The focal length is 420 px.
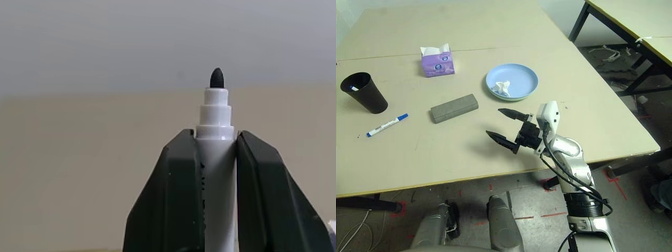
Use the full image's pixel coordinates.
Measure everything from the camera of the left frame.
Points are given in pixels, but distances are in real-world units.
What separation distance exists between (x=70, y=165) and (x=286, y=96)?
0.477 m

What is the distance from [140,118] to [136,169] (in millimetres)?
188

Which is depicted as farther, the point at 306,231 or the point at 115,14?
the point at 115,14

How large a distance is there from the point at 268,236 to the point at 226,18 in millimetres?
915

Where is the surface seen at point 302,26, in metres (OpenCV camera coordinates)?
(0.311, -0.231, 0.970)

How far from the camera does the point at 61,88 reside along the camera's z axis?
3.240ft

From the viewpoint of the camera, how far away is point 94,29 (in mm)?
944

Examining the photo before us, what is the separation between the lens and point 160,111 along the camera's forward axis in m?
0.818

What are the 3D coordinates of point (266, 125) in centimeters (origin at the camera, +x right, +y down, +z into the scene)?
(17.1, -0.1, 73.5)

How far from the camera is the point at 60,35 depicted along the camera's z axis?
0.945m

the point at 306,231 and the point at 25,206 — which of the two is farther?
the point at 25,206

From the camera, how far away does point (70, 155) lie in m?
0.663

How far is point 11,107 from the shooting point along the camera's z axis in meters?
0.881

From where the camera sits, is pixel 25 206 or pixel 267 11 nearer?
pixel 25 206

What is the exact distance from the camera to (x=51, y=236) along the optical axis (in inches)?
18.95

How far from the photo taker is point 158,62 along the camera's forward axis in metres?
0.980

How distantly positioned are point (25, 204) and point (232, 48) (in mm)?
614

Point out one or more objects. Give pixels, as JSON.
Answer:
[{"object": "white pen", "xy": [216, 187]}]
